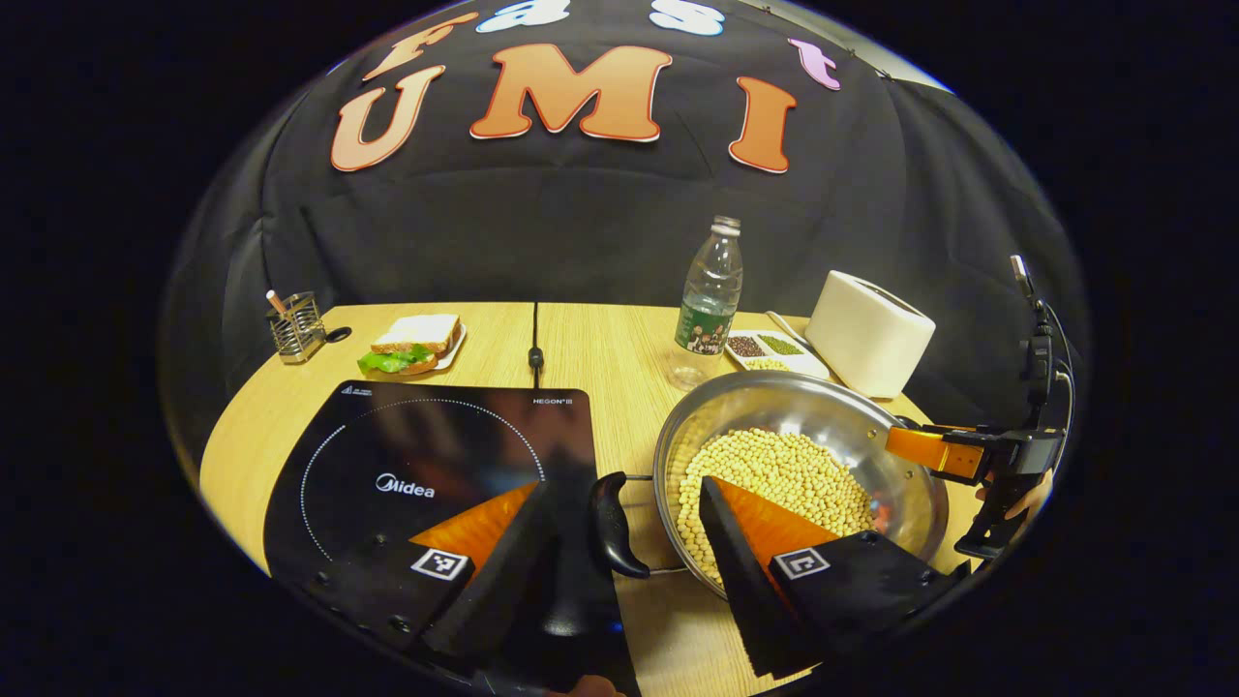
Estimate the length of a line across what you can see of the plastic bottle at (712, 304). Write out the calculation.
Actual span ≈ 5.3 cm
Edges: (682, 299), (736, 309)
Span in the image = √((736 - 682)² + (309 - 299)²) = 55 px
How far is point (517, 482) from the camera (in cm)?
17.5
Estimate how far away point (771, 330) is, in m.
0.515
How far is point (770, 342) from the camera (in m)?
0.440
